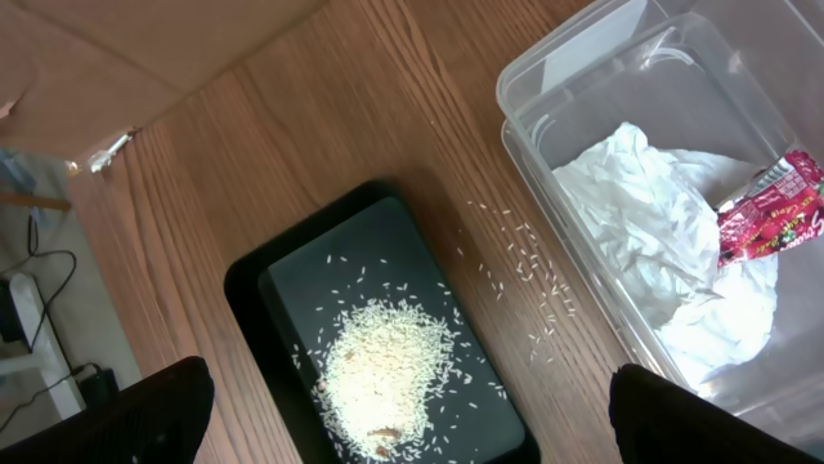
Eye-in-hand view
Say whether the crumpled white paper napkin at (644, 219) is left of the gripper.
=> no
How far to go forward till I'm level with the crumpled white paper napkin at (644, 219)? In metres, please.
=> Around 0.196 m forward.
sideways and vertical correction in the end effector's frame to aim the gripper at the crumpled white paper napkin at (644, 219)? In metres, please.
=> Shift 0.162 m right and 0.048 m down.
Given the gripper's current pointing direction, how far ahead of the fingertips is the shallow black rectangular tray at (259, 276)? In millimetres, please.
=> 280 mm along the approach axis.
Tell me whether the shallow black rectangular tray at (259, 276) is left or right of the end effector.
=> Going by the photo, left.
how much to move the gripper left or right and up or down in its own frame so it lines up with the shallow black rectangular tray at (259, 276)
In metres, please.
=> Shift 0.152 m left and 0.148 m down.
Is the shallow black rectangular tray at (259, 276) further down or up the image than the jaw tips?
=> In the image, the shallow black rectangular tray at (259, 276) appears further up.
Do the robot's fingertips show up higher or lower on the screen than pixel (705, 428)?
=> In the camera image, the robot's fingertips appear higher than pixel (705, 428).
